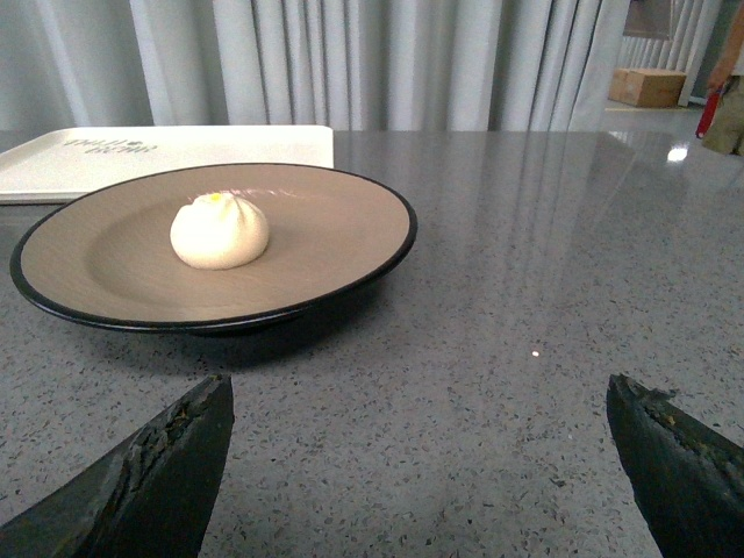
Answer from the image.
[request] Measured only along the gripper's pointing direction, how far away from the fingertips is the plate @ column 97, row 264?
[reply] 15.3 cm along the approach axis.
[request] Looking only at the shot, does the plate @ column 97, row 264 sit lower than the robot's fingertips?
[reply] No.
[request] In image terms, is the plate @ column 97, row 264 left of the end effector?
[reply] yes
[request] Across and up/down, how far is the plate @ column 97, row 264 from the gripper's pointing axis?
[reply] It's 16.3 cm to the left and 5.0 cm down.
